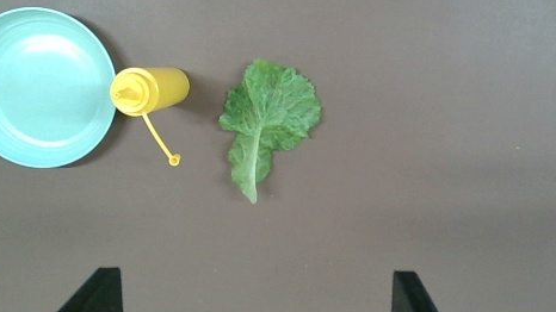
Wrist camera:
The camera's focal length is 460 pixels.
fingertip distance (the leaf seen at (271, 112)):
41 centimeters
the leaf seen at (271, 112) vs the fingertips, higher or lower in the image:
higher
